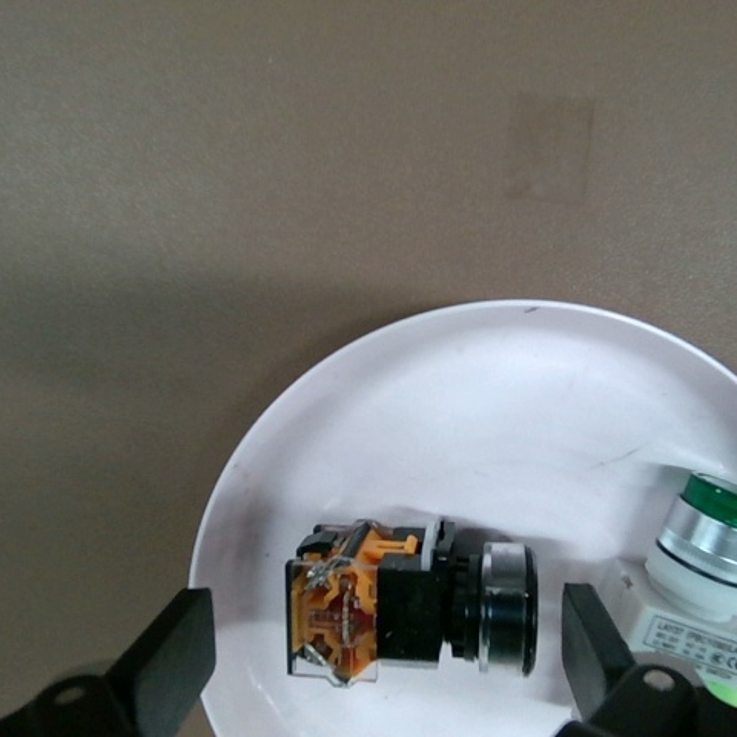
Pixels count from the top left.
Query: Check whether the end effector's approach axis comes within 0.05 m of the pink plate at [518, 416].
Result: No
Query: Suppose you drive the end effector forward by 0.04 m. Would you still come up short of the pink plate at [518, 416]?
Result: No
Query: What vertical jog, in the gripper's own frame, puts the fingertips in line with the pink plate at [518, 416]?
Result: 0.049 m up
